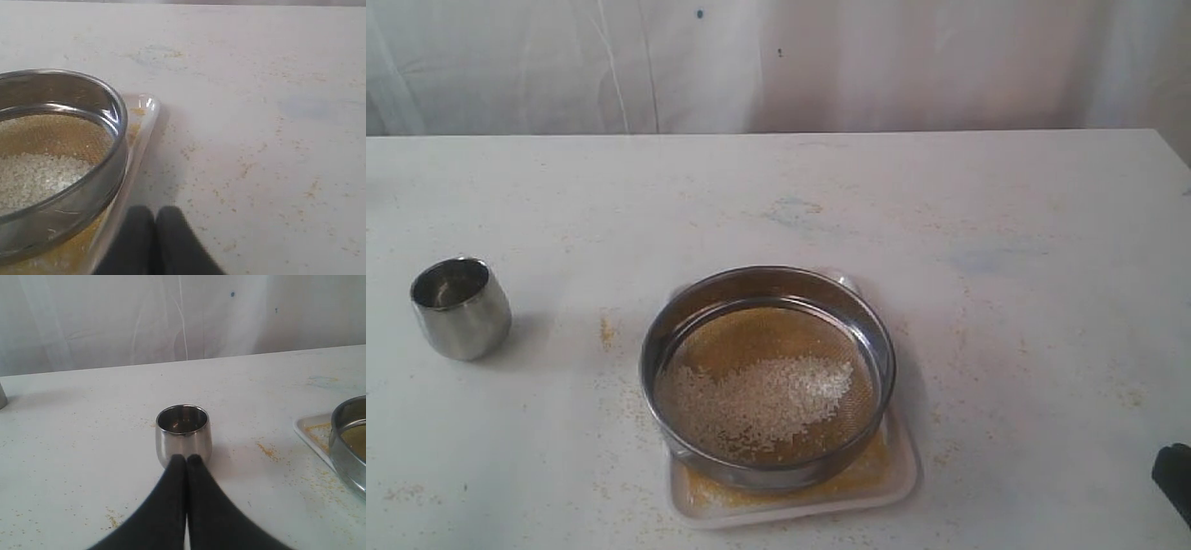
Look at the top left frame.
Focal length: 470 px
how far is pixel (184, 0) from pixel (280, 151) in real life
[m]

0.455 meters

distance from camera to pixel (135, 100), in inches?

19.4 inches

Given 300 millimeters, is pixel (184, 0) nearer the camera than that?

No

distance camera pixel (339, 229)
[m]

0.337 meters

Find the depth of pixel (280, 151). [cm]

41.1 centimeters

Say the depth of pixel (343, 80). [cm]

50.3 centimeters

